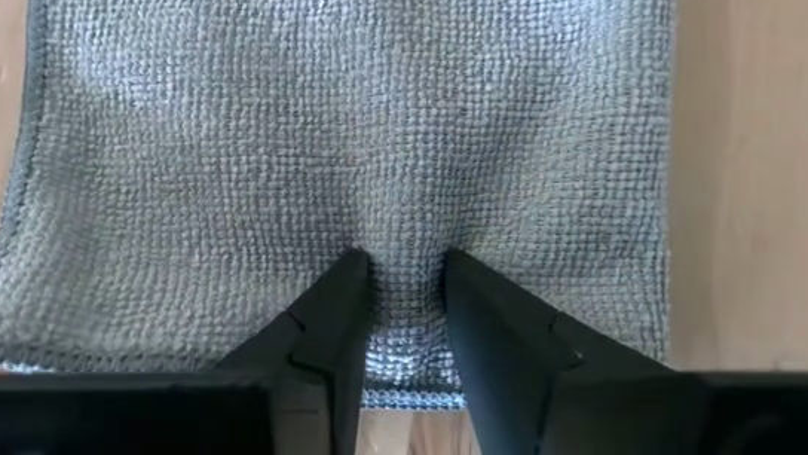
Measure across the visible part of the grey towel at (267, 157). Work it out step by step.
Physical size ≈ 13.7 cm
Edge pixels: (17, 152), (664, 166)
Apparent size = √((664 - 17)² + (166 - 152)²) = 647 px
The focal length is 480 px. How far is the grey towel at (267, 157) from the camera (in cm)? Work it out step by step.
Depth = focal length × physical size / apparent size = 480 × 13.7 / 647 = 10.2 cm
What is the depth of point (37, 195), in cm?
10.2
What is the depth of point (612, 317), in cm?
9.7
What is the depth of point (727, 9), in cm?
10.5
